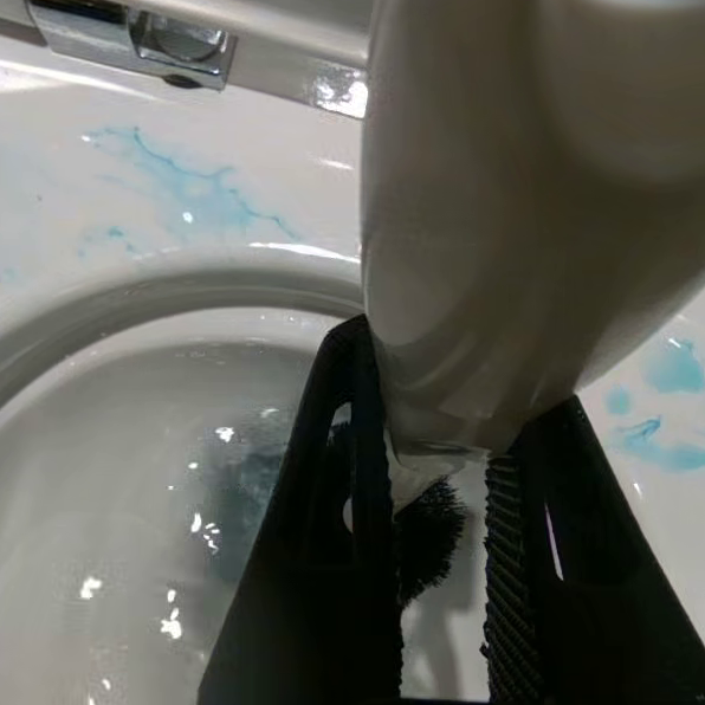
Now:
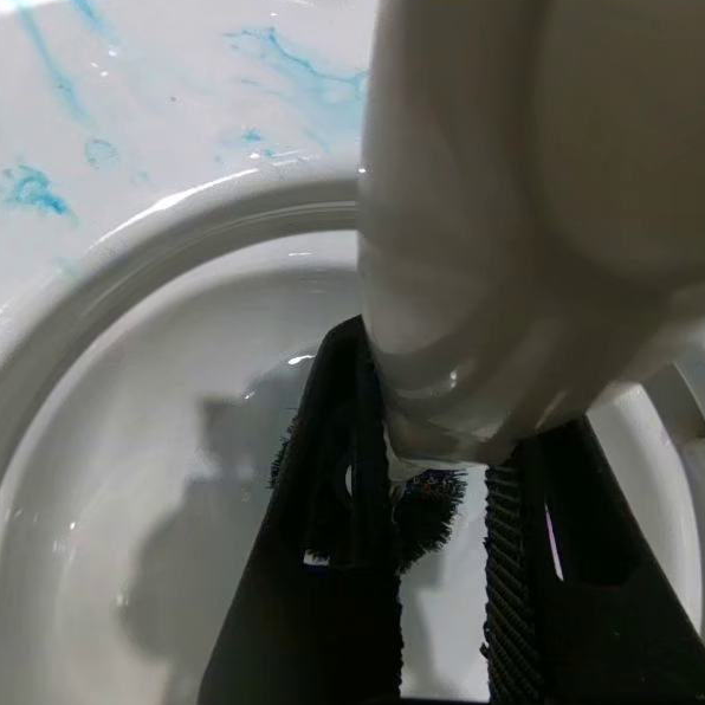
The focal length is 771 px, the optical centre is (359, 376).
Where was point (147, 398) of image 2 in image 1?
[54, 467]
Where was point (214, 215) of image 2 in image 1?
[85, 304]
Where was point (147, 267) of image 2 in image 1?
[26, 352]
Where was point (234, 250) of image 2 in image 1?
[124, 329]
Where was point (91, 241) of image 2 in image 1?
out of view
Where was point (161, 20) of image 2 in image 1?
[29, 122]
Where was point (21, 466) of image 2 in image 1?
out of view
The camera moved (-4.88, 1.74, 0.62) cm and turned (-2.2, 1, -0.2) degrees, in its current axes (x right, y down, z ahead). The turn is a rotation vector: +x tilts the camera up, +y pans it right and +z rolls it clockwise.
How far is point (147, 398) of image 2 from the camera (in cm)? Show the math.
Same point in image 1: (54, 467)
Lens distortion: small
Without the rotation = (54, 467) rotated by (2.2, -1, 0.2) degrees = (39, 437)
Shift in x = 39 - 147 = -108 px
Pixels from centre = 39 - 359 = -320 px
Depth = (focal length * move right - pixels from centre * move ahead) / shift = (771 * (-4.88) - (-320) * 0.62) / (-108) = (-3762.48 - (-198.4)) / (-108) = -3564.08 / (-108) = 33.0 cm
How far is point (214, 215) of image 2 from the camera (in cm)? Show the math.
Same point in image 1: (85, 304)
Lens distortion: small
Without the rotation = (85, 304) rotated by (2.2, -1, 0.2) degrees = (69, 272)
Shift in x = 69 - 214 = -145 px
Pixels from centre = 69 - 359 = -290 px
Depth = (focal length * move right - pixels from centre * move ahead) / shift = (771 * (-4.88) - (-290) * 0.62) / (-145) = (-3762.48 - (-179.8)) / (-145) = -3582.68 / (-145) = 24.7 cm
